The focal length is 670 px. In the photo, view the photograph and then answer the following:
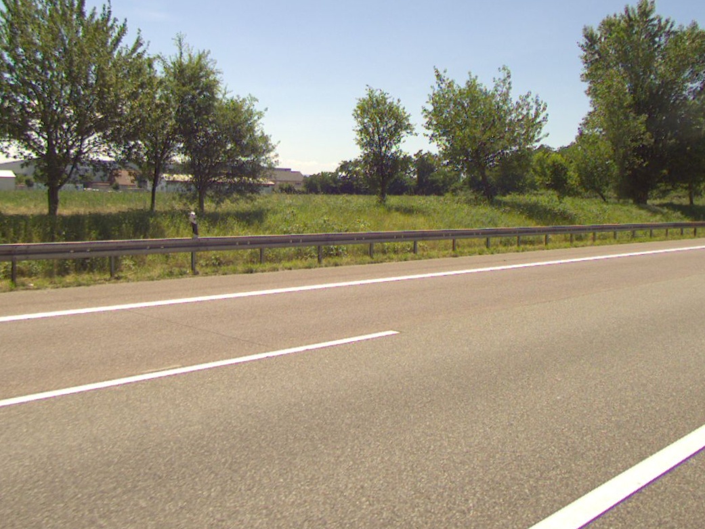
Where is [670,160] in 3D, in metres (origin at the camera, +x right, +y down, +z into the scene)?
(22.04, -7.11, 49.09)

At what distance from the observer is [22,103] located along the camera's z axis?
19563 millimetres

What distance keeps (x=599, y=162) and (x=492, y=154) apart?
14.0 meters

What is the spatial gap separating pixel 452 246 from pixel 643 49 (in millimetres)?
35126

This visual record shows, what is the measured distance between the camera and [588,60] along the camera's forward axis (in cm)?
5410

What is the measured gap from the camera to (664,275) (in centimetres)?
1507

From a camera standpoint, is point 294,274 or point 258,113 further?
point 258,113

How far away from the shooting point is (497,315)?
9364 mm

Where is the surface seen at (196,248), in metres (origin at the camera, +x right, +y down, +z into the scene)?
(-3.44, -0.33, 14.54)

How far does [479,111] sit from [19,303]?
29.1 metres

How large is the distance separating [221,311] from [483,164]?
2799 centimetres

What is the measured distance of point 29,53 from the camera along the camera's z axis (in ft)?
57.7

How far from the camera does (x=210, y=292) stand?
443 inches

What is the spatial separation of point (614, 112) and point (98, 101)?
38683mm

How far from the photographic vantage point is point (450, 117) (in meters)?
34.2

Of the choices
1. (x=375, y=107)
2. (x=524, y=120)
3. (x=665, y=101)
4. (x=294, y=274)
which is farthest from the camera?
(x=665, y=101)

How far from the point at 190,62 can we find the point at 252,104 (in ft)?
8.89

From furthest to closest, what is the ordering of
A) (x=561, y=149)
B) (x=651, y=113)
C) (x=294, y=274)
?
1. (x=651, y=113)
2. (x=561, y=149)
3. (x=294, y=274)

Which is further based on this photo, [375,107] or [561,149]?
[561,149]

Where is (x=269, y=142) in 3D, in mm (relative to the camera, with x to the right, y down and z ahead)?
(-2913, -4128, 23284)

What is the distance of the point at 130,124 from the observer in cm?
1829

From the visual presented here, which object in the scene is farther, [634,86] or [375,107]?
[634,86]

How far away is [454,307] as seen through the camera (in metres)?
9.98
